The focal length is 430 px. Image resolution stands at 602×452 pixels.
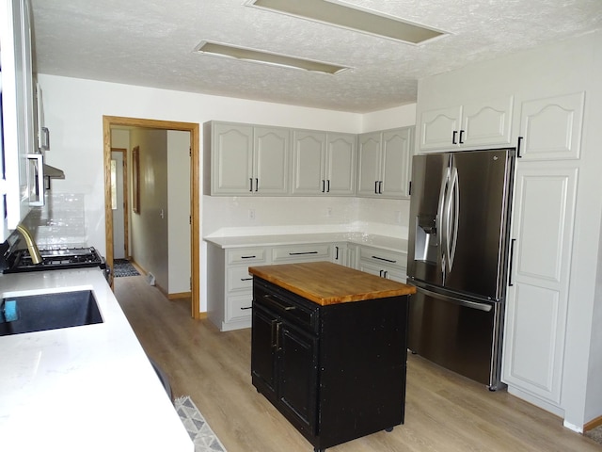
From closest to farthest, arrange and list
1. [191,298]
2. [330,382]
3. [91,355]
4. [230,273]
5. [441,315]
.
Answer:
[91,355]
[330,382]
[441,315]
[230,273]
[191,298]

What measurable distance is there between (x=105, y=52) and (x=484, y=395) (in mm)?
3627

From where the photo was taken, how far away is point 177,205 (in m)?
5.37

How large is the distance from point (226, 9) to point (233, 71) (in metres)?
1.23

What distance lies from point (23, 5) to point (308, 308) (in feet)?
5.65

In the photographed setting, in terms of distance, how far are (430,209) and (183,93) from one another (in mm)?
2695

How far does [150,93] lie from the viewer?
4176 mm

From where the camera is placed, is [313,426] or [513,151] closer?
[313,426]

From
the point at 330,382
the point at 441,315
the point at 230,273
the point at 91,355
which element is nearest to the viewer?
the point at 91,355

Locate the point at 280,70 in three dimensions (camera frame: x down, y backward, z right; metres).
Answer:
(-1.24, -3.41, -0.16)

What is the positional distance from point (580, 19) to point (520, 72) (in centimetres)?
57

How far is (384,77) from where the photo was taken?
3.57 meters

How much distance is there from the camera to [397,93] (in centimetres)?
417

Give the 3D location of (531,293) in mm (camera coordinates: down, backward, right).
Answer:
(444, -2824, 1523)

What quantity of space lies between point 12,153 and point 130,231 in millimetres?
7556

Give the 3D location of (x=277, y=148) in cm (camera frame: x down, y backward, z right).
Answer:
(-82, -454, -25)

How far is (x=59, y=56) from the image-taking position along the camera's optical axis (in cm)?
314

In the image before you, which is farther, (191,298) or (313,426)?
(191,298)

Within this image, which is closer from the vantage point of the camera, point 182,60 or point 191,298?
point 182,60

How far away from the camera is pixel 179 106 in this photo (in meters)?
4.34

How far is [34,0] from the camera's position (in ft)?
7.04

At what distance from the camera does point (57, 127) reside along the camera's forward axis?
3.81 m

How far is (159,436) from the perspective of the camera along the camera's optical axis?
0.91 meters
